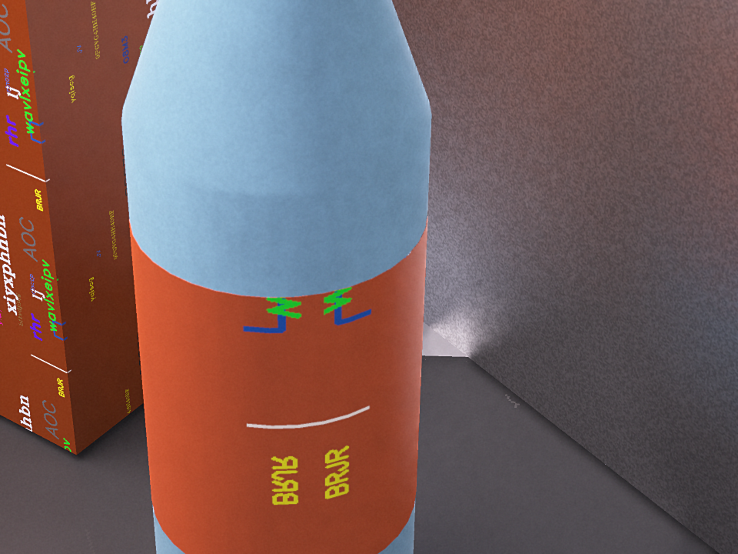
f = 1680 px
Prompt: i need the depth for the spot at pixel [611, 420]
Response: 0.439 m

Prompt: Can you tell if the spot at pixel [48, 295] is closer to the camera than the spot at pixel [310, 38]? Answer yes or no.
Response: no

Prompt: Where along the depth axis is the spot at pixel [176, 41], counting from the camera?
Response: 0.301 m

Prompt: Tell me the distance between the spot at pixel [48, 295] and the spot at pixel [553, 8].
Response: 0.143 m

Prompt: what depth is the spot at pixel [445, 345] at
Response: 0.489 m

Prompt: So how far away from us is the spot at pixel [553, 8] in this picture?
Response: 0.401 m

